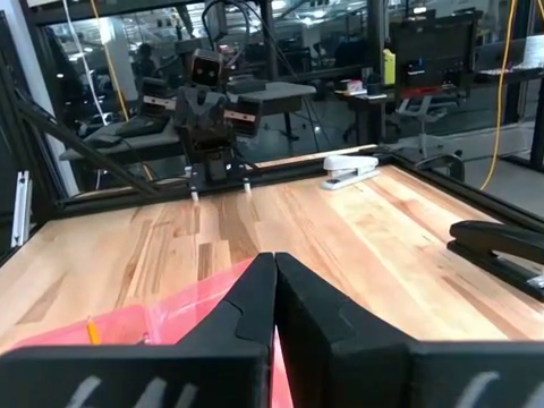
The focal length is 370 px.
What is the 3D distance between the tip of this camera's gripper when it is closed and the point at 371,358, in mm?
65

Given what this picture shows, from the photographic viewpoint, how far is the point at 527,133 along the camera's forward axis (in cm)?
358.3

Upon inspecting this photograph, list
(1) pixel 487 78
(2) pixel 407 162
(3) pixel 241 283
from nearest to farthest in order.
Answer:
1. (3) pixel 241 283
2. (2) pixel 407 162
3. (1) pixel 487 78

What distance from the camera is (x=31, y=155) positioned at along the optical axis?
0.66 m

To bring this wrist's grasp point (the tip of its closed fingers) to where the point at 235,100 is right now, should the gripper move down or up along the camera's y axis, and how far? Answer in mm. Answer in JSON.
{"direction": "up", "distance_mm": 183}

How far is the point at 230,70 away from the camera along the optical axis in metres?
0.58

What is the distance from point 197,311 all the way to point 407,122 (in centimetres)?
393.3

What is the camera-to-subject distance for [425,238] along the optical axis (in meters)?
0.49

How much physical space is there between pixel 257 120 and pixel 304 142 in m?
2.98

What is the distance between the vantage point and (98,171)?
80.0 centimetres

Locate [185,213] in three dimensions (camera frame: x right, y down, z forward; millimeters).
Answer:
(-162, 18, 670)

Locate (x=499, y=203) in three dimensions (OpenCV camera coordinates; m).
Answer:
(0.317, -0.001, 0.537)

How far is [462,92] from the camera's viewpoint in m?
2.43

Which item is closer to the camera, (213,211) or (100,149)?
(213,211)

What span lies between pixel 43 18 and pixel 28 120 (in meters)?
3.40

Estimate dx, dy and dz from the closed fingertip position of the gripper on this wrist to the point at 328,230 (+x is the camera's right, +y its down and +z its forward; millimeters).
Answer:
(79, 20, 436)

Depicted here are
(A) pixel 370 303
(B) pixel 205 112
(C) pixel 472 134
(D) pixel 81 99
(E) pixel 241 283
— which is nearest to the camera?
(E) pixel 241 283

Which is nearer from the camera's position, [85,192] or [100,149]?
[85,192]

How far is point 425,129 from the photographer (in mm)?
3930

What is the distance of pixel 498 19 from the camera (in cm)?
320.6

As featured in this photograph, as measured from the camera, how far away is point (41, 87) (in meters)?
3.14

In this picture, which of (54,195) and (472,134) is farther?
(472,134)

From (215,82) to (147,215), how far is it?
0.28m

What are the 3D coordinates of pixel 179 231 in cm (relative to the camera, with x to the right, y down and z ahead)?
(-15.3, 4.6, 59.6)

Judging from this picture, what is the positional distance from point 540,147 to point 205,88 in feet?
11.57

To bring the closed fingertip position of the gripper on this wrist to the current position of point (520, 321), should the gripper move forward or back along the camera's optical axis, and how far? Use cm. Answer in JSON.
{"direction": "forward", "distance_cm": 23.1}

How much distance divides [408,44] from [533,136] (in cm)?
175.5
